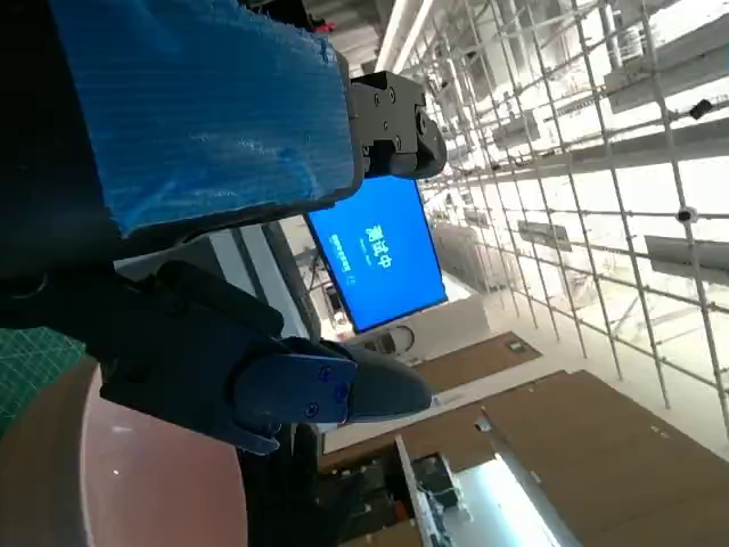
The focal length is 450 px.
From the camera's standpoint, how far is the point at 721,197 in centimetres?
258.2

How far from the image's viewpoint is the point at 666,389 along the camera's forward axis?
3.223 metres

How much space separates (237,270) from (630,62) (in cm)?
293.7

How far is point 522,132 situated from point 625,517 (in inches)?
129.24

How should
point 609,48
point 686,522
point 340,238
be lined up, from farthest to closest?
point 609,48 → point 686,522 → point 340,238

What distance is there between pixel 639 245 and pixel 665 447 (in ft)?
4.777

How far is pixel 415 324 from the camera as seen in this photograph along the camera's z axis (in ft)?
14.022

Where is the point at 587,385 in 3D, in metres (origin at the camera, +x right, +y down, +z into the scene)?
(1.640, 0.800, 3.248)

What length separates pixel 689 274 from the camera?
2.960m

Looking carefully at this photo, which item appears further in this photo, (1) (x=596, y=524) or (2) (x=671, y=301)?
(2) (x=671, y=301)

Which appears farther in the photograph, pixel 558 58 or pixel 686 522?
pixel 558 58

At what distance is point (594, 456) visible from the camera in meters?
2.696

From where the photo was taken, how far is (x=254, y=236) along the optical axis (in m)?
1.089

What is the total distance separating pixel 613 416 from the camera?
2.945 meters

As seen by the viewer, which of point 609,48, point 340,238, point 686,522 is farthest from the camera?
point 609,48

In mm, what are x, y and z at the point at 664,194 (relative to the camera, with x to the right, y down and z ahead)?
(2022, -551, 2967)

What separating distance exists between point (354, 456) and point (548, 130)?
3.153 metres

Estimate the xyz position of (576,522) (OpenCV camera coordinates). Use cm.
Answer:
(112.9, 129.9, 233.4)

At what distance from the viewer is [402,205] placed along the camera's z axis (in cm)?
129.9

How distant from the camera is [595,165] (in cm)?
348.6

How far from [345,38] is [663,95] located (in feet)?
11.648

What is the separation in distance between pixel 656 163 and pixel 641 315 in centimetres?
124.8

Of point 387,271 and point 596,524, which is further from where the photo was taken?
point 596,524
